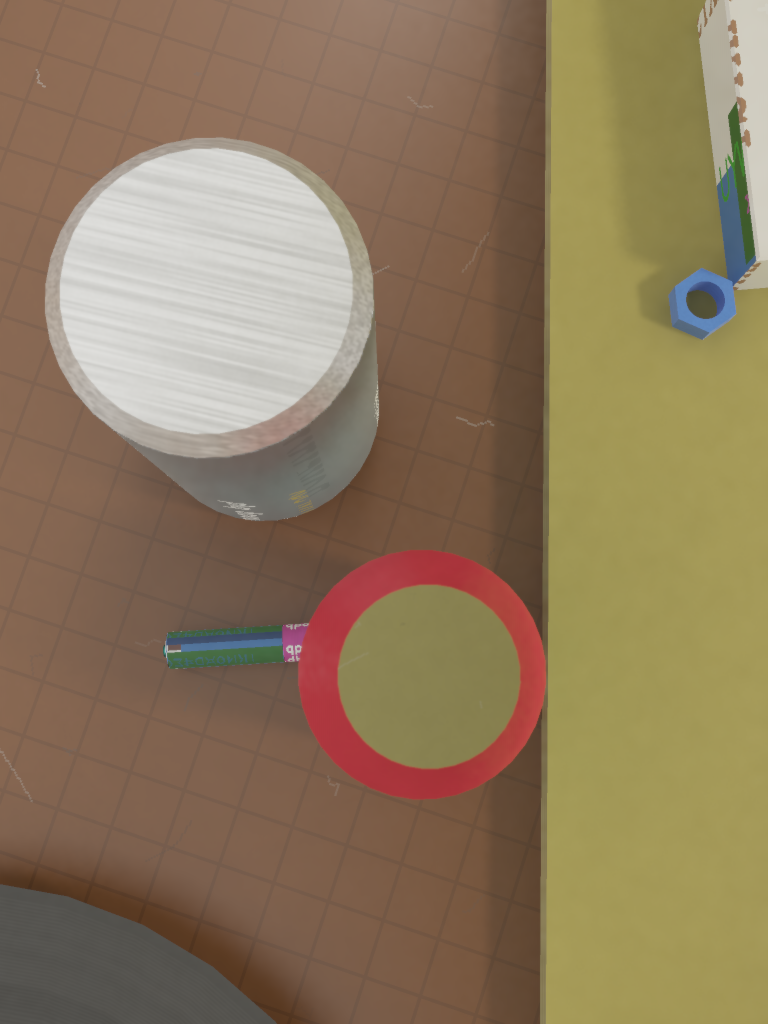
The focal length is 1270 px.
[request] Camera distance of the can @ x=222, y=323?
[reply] around 25.0 centimeters
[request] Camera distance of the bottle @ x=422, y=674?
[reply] around 20.9 centimeters
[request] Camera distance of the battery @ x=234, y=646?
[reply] around 35.3 centimeters
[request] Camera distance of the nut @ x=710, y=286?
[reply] around 35.6 centimeters
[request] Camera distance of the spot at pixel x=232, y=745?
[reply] around 36.0 centimeters
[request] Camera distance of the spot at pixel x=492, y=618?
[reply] around 21.0 centimeters
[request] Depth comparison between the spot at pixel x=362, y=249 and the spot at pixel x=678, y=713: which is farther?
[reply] the spot at pixel x=678, y=713
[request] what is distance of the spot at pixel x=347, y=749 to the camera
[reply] around 24.2 centimeters
